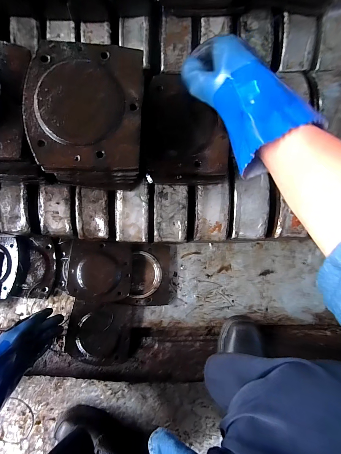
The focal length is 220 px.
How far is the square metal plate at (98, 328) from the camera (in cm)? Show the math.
Endpoints: (65, 334), (131, 334)
Physical size: about 15.9 cm
Apparent size = 131 - 65 = 66 px
Depth = focal length * physical size / apparent size = 220 * 15.9 / 66 = 53.0 cm
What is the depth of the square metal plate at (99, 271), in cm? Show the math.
Endpoints: (67, 270), (131, 270)
Physical size: about 15.8 cm
Apparent size = 131 - 67 = 64 px
Depth = focal length * physical size / apparent size = 220 * 15.8 / 64 = 54.3 cm
